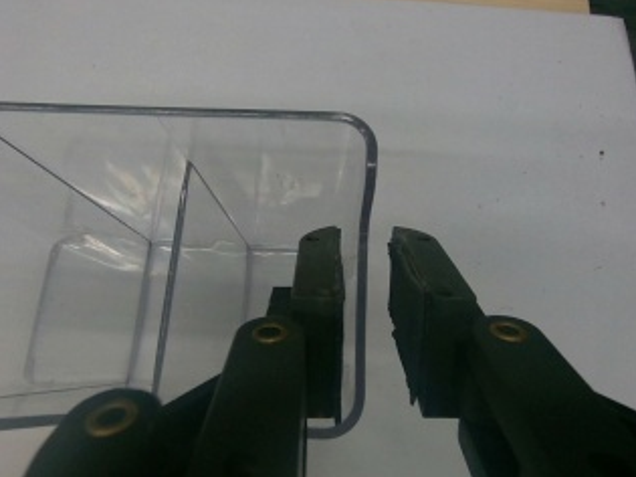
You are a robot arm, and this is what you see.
From where the picture was taken, the spot at (77, 247) is about 184 mm away.
Measured from the camera, the spot at (269, 87) is 202 mm away.
The depth of the spot at (89, 241) is 184 mm.
Of the spot at (572, 39) and the spot at (81, 358), the one farther from the camera is the spot at (572, 39).
From the spot at (194, 330) to the spot at (269, 87) it is 112 mm.
Seen from the camera, the spot at (55, 334) lies at a depth of 174 mm.
From the viewpoint of this photo, the spot at (194, 330) is 173 mm away.
Measured in 3D, the distance from the spot at (89, 241) to the spot at (81, 358) is 47 mm.
